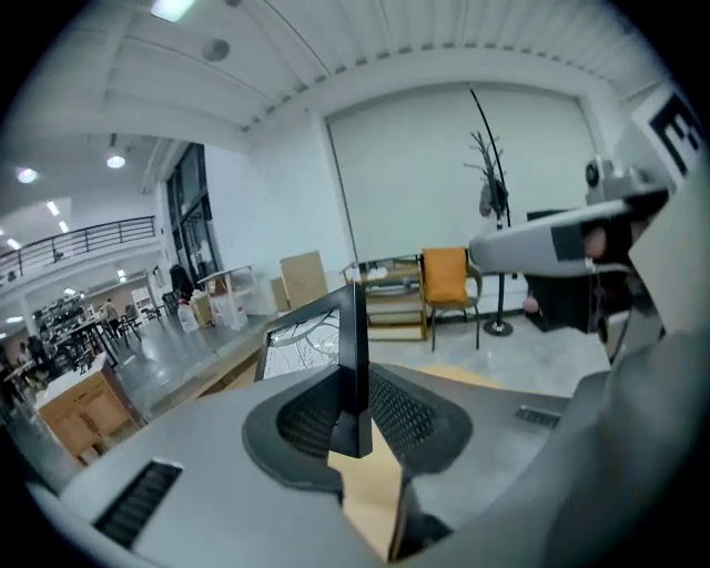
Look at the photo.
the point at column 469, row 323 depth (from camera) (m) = 1.56
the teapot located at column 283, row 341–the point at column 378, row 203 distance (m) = not in frame
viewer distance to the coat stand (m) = 1.25
